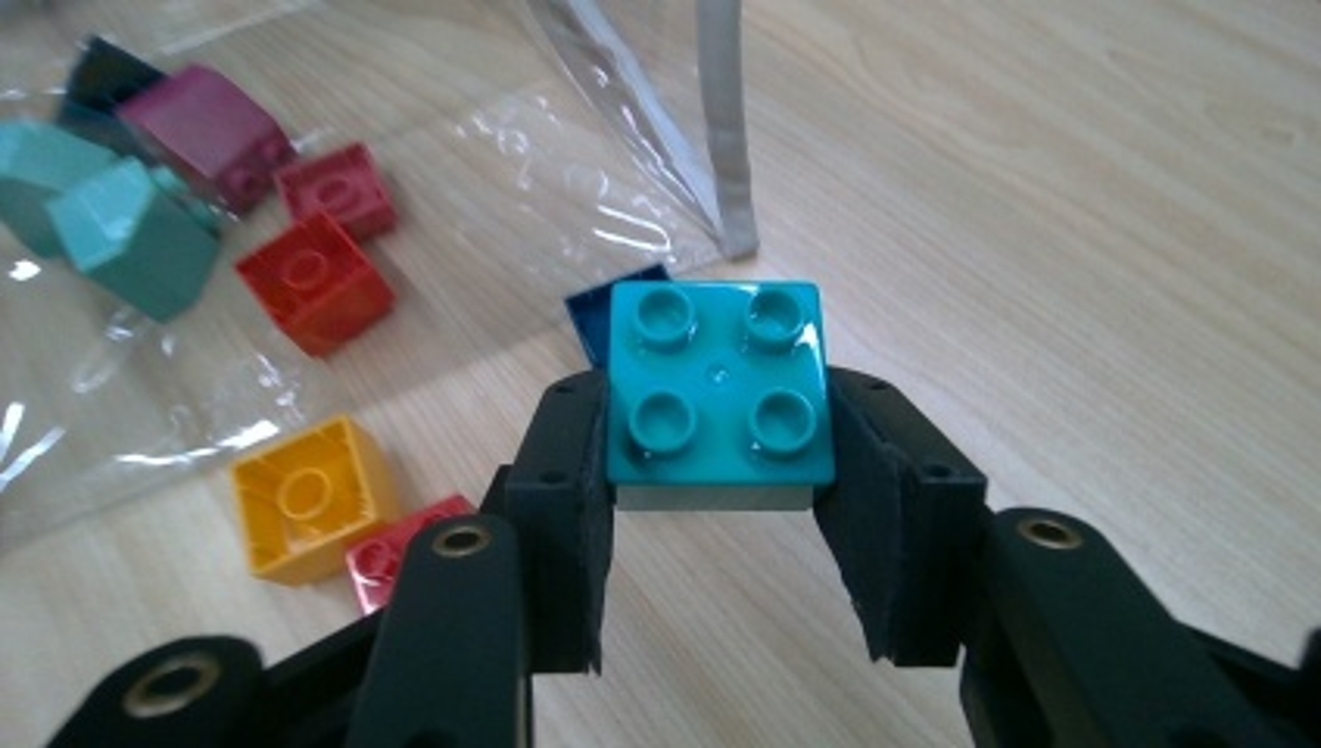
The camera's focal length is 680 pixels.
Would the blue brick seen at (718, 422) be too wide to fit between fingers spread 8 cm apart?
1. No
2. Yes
1
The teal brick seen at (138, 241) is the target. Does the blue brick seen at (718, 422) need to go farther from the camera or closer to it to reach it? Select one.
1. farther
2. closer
1
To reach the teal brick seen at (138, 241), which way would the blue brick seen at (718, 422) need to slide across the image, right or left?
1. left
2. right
1
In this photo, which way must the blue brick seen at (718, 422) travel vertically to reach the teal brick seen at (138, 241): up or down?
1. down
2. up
2
